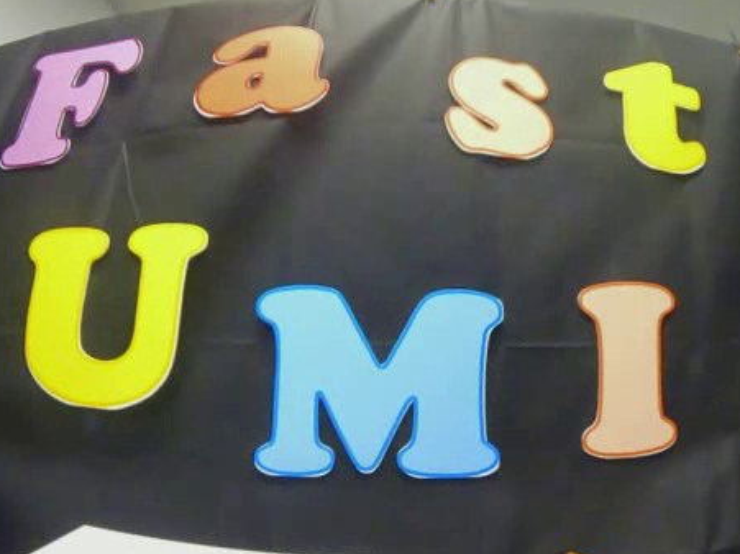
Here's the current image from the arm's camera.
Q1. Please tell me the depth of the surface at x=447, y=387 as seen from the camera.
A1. roughly 72.5 cm

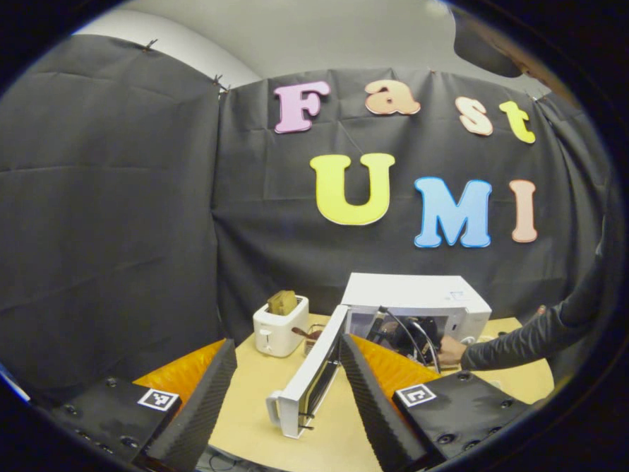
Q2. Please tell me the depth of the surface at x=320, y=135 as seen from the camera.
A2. roughly 94.4 cm

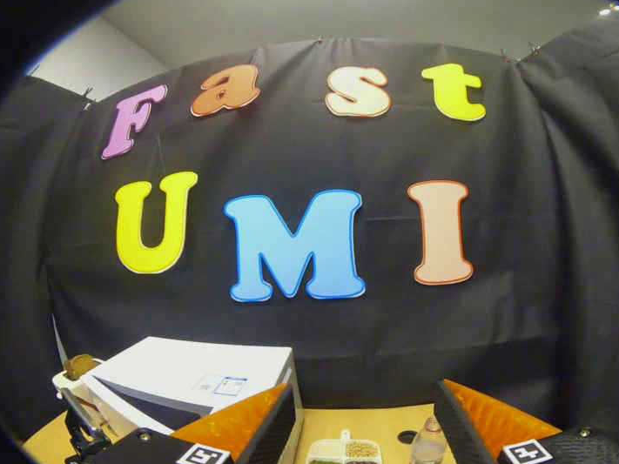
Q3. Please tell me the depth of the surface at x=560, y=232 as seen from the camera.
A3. roughly 57.3 cm

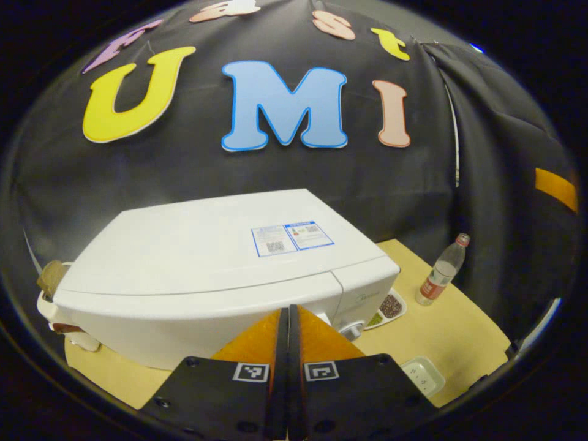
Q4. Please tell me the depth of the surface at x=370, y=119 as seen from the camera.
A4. roughly 53.2 cm

